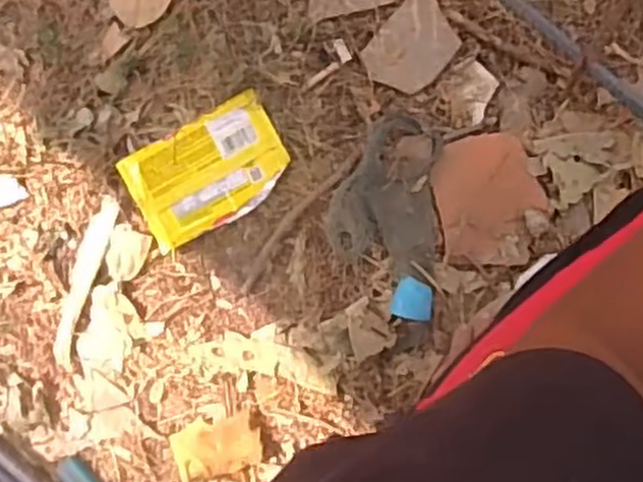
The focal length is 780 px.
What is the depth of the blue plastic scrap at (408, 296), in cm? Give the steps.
Edge pixels: (411, 276), (411, 321)
True size ≈ 3.9 cm
Size in pixels = 321 - 276 = 45 px
Depth = focal length · true size / size in pixels = 780 · 3.9 / 45 = 67.6 cm
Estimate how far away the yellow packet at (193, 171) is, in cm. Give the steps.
Edge pixels: (139, 211), (279, 133)
True size ≈ 14.7 cm
Size in pixels = √((279 - 139)² + (211 - 133)²) = 160 px
Depth = focal length · true size / size in pixels = 780 · 14.7 / 160 = 71.7 cm
